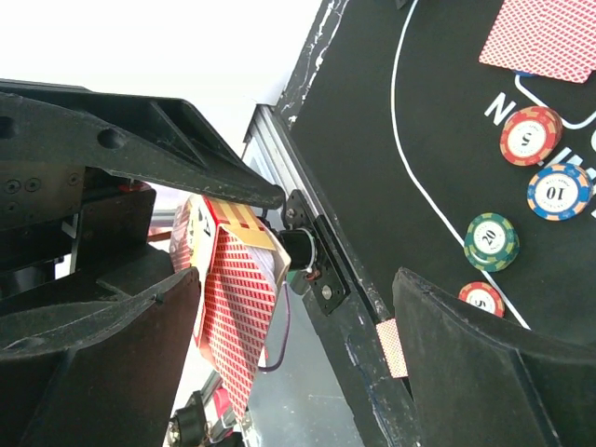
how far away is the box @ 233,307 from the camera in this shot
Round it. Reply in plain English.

It's about 14 cm away.

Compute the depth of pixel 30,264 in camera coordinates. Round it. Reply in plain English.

Maybe 16 cm.

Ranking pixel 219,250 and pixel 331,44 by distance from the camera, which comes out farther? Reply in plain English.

Probably pixel 331,44.

